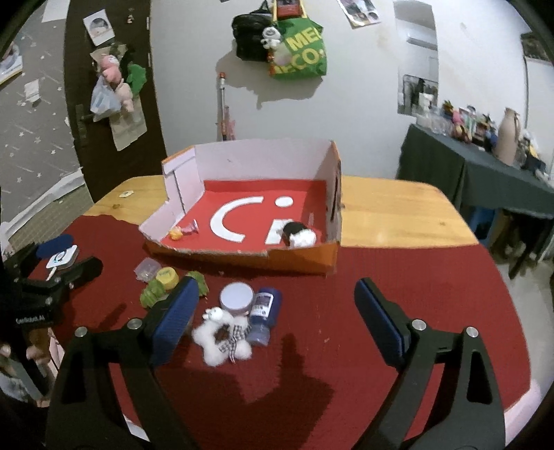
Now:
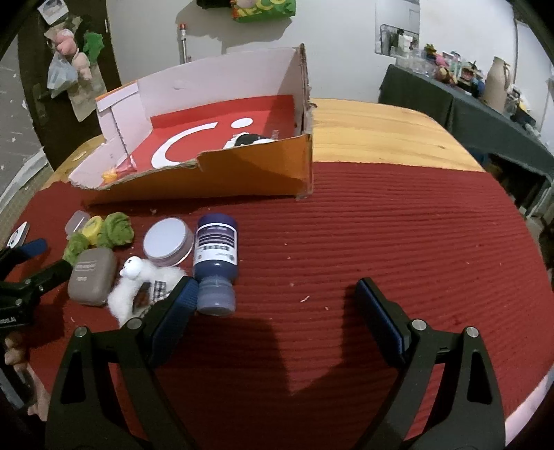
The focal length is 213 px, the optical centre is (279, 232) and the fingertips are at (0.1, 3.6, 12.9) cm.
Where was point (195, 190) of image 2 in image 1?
[257, 265]
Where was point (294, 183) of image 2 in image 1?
[325, 267]
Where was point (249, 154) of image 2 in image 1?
[300, 252]
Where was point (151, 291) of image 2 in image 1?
[230, 330]
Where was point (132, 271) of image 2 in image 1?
[216, 317]
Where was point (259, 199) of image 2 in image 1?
[300, 275]
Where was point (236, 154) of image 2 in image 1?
[292, 252]
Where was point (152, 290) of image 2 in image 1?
[231, 330]
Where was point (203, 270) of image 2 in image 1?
[256, 320]
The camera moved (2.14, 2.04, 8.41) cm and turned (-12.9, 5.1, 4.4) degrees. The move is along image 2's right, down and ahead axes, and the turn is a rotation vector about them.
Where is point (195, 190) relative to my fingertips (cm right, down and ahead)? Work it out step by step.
Same point in image 1: (257, 265)
Lens distortion: too large to triangulate
Estimated depth ≈ 16.3 cm
Right of the camera ≈ -6.9 cm
Down from the camera ≈ -3.5 cm
Offset = (right, down, depth) - fingertips = (-6.9, -3.5, 16.3) - (0.1, 3.6, 12.9) = (-7.0, -7.1, 3.4) cm
Would the fingertips close on that exact spot? no
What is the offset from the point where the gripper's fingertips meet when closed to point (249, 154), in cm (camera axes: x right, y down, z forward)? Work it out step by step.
Same point in image 1: (300, 252)
Lens distortion: too large to triangulate
Estimated depth ≈ 13.0 cm
Right of the camera ≈ -1.9 cm
Down from the camera ≈ -5.0 cm
Offset = (right, down, depth) - fingertips = (-1.9, -5.0, 13.0) - (0.1, 3.6, 12.9) = (-2.0, -8.6, 0.1) cm
Would the fingertips close on that exact spot? no
